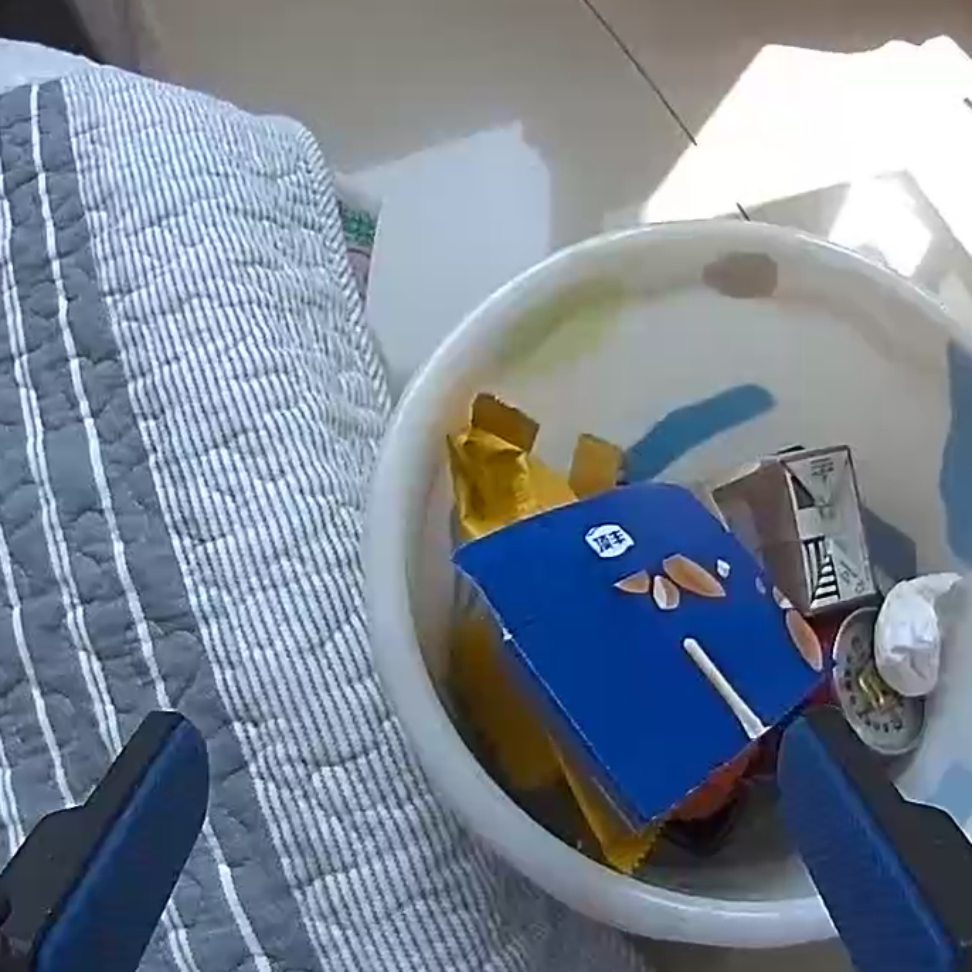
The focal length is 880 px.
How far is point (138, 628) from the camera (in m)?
0.241
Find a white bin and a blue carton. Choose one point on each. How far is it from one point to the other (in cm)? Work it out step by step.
White bin: pixel (628, 329), depth ≈ 25.8 cm
Blue carton: pixel (597, 591), depth ≈ 19.7 cm
Gap across the image ≈ 7.3 cm
Depth gap = 25.8 - 19.7 = 6.1 cm
Distance = √(gap across the image² + depth gap²) = √(7.3² + 6.1²) = 9.5 cm
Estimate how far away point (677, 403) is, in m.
0.294
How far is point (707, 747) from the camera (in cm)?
18.3
